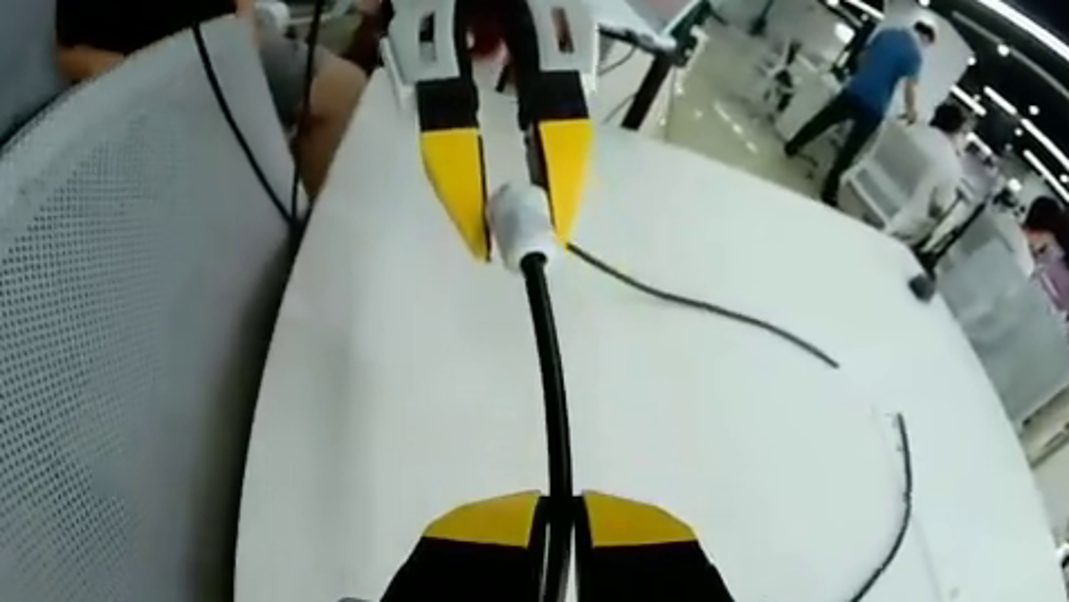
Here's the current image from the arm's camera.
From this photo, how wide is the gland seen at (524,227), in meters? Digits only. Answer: 0.020
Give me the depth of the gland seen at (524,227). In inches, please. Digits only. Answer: 6.1
